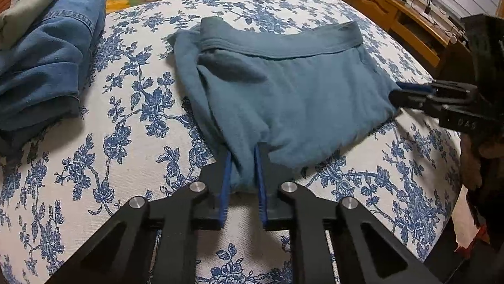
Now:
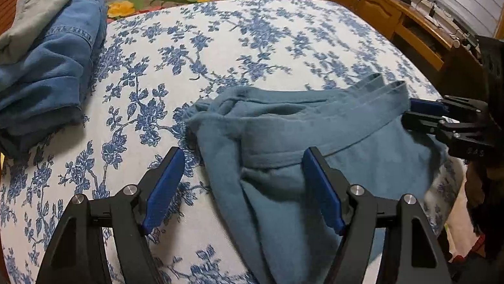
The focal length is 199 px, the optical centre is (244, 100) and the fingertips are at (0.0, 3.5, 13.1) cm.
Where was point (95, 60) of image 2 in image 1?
[94, 50]
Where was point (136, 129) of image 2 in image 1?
[141, 120]
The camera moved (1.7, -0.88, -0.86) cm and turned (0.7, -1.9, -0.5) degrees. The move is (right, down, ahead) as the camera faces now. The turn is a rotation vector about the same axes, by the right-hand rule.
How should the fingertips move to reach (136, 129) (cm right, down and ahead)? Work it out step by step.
Same point in image 1: (141, 120)
Lens distortion: too large to triangulate
Depth: about 15.7 cm
Right of the camera: about -9.6 cm
Down from the camera: about 2.6 cm
From the fingertips = (right, down, depth) - fingertips = (-9.6, 2.6, 15.7) - (0.0, 3.5, 13.1) = (-9.6, -0.9, 2.6) cm
Between the fingers? no
